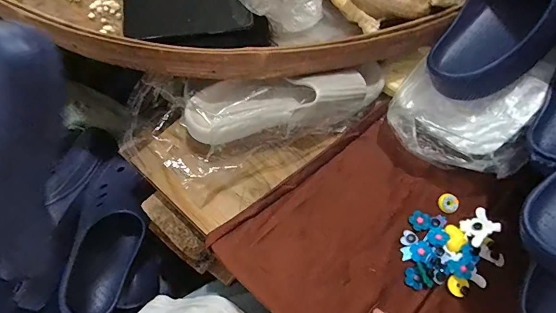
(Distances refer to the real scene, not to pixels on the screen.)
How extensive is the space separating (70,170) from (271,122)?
39.1cm

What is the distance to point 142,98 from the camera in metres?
0.522

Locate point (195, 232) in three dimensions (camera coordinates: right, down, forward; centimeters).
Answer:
(-10.8, 10.0, 48.6)

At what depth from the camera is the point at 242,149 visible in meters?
0.490

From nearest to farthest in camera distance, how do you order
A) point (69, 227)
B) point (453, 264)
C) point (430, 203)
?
point (453, 264), point (430, 203), point (69, 227)

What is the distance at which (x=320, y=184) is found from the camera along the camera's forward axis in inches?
18.96

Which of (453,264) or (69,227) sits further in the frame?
(69,227)

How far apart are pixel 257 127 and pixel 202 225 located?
0.452ft

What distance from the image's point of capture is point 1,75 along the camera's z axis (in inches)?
11.39

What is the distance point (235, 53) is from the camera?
414mm

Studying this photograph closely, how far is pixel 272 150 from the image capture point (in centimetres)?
49.6

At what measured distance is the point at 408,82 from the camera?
18.88 inches

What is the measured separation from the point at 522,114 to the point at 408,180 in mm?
150

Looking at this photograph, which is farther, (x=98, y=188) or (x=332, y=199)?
(x=98, y=188)

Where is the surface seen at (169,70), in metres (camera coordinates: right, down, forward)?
(-0.130, -0.103, 0.442)

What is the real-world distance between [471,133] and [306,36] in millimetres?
254

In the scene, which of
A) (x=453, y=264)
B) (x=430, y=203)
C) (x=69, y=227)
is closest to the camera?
(x=453, y=264)

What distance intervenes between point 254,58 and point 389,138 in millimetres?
224

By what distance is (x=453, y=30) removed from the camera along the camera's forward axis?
46.2cm

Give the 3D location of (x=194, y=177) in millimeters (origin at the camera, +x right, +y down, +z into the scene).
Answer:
(-105, 26, 465)

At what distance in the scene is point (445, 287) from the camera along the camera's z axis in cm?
43.5

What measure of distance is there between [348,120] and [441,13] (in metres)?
0.174

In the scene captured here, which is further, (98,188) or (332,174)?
(98,188)
